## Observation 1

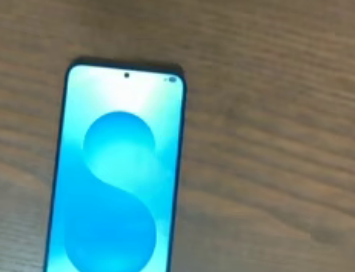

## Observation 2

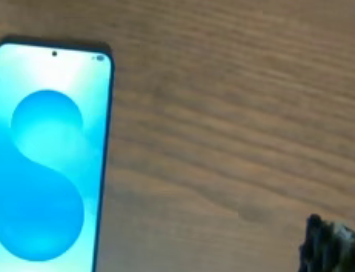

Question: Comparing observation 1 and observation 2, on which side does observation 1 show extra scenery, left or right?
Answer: left

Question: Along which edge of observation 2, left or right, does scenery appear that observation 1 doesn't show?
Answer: right

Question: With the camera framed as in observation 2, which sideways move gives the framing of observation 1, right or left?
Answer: left

